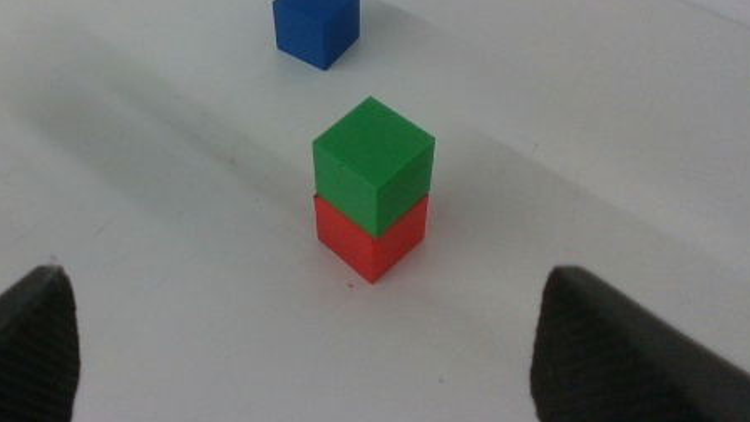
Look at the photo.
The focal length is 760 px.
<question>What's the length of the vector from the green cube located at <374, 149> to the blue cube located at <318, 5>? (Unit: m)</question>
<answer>0.185 m</answer>
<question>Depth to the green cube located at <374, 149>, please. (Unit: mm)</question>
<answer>426 mm</answer>
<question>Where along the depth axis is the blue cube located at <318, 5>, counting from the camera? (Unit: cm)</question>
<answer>57.8 cm</answer>
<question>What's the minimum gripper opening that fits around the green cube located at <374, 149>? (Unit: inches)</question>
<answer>2.7 in</answer>
